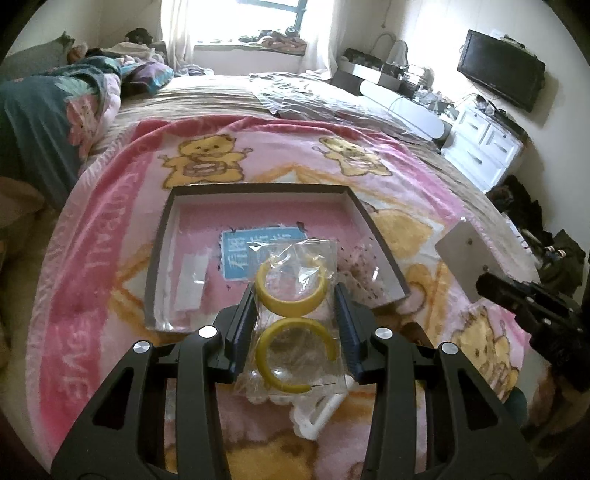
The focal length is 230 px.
Say the depth of the wide bed located at [229, 92].
34.4 inches
How far does the pink blanket located at [111, 207] lie from the point of view of this shot?
11.7 inches
Need the closer of the point at [222, 155] and the point at [127, 221] to the camera.
The point at [127, 221]
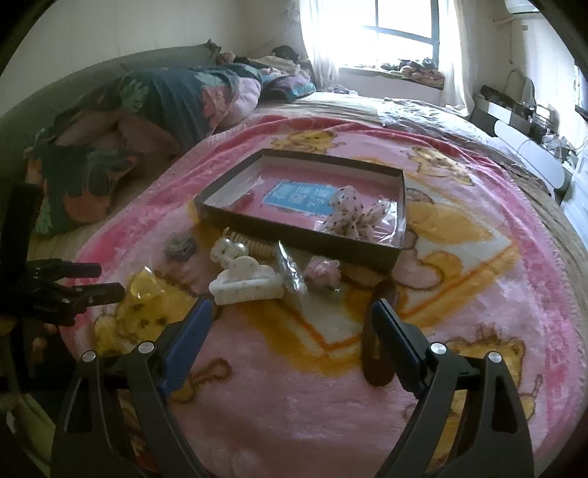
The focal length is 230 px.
Say the depth of the dark shallow box located at [294, 235].
10.7 inches
How far does the rumpled dark floral quilt located at [147, 110] lie from the point of view of this shot?
16.3 inches
Need the closer of the brown hair clip located at [378, 373] and the dotted fabric bow located at [352, 216] to the camera.
The brown hair clip
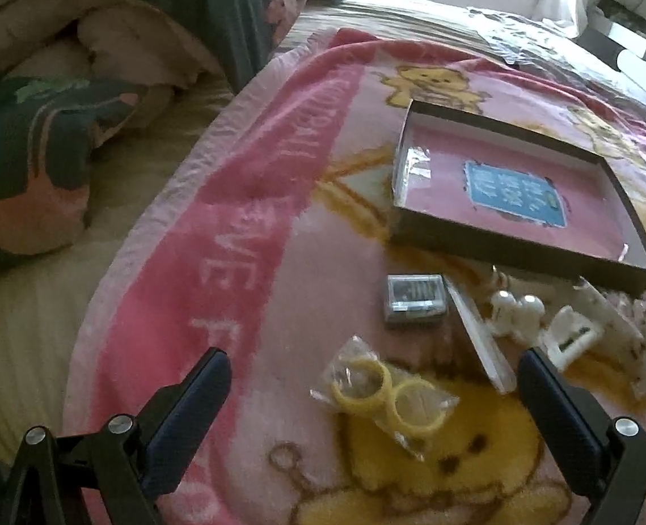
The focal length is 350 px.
Say the depth of the shallow dark box located at [520, 248].
10.3 inches
How far does the pink bear blanket located at [270, 259] lie from the point of view of this shot?
11.3 inches
Need the closer of the small grey case located at [415, 300] and the point at [587, 194] to the camera.
The small grey case located at [415, 300]
